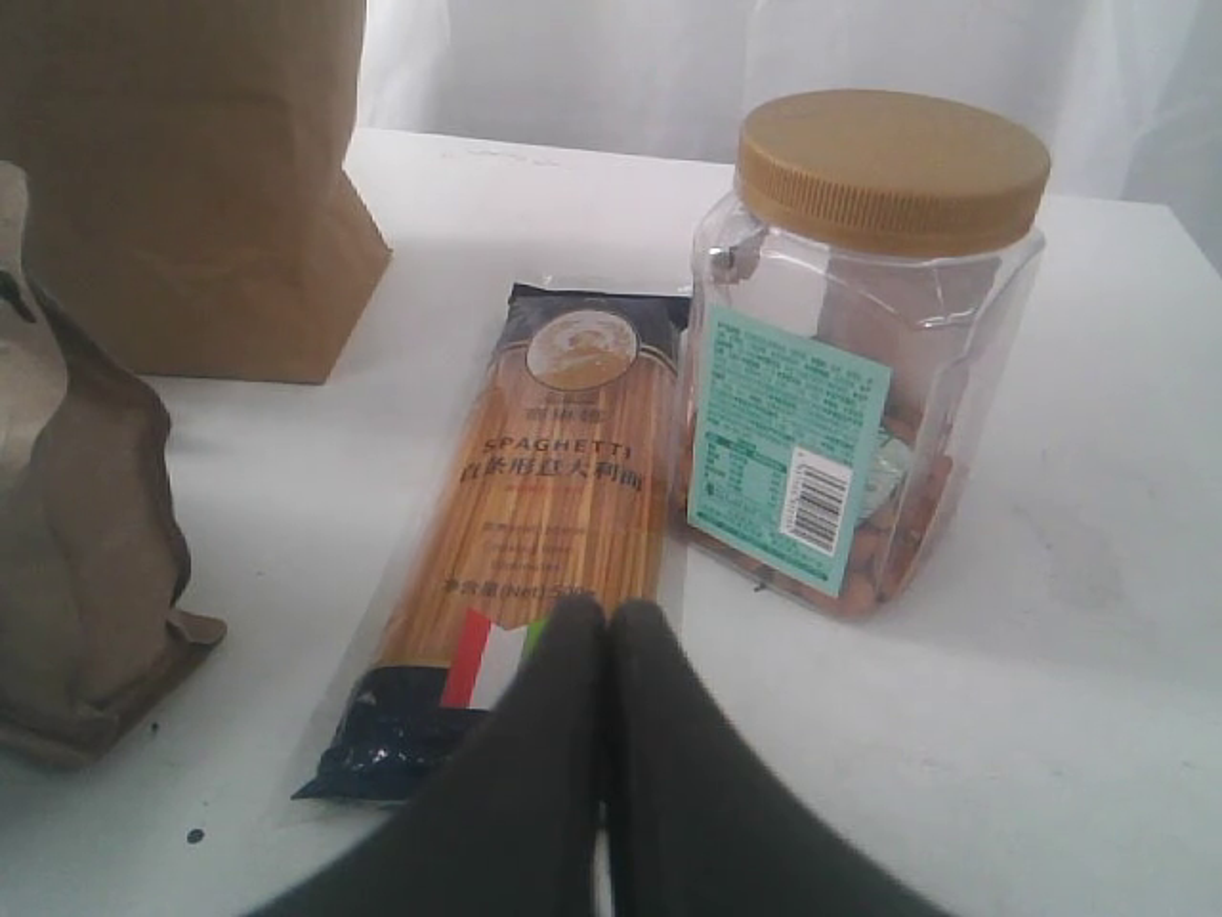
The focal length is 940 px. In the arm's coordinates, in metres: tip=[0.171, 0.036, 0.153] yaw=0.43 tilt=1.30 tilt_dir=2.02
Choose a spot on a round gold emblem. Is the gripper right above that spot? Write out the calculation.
Round gold emblem: pixel (581, 350)
Going straight down, the gripper lands: below the picture
Gap right in the picture ≈ -0.014 m
Gap up in the picture ≈ 0.290 m
Picture right, in the arm's axes = (cos(yaw), sin(yaw)) = (cos(0.43), sin(0.43)) = (0.909, 0.417)
Picture up, in the arm's axes = (-sin(yaw), cos(yaw)) = (-0.417, 0.909)
Move = gap right × picture right + gap up × picture up = -0.014 × (0.909, 0.417) + 0.290 × (-0.417, 0.909) = (-0.134, 0.258) m
New position = tip + move = (0.171, 0.036) + (-0.134, 0.258) = (0.037, 0.294) m
Distance to move = √((-0.134)² + 0.258²) = 0.291 m
Lined up (within 0.02 m)? 0.291 ≥ 0.02, so no
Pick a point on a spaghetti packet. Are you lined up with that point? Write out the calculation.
Spaghetti packet: pixel (526, 554)
Going straight down, the gripper lands: below the picture
Gap right in the picture ≈ -0.031 m
Gap up in the picture ≈ 0.160 m
Picture right, in the arm's axes = (cos(yaw), sin(yaw)) = (cos(0.43), sin(0.43)) = (0.909, 0.417)
Picture up, in the arm's axes = (-sin(yaw), cos(yaw)) = (-0.417, 0.909)
Move = gap right × picture right + gap up × picture up = -0.031 × (0.909, 0.417) + 0.160 × (-0.417, 0.909) = (-0.095, 0.133) m
New position = tip + move = (0.171, 0.036) + (-0.095, 0.133) = (0.076, 0.169) m
Distance to move = √((-0.095)² + 0.133²) = 0.163 m
Lined up (within 0.02 m)? 0.163 ≥ 0.02, so no
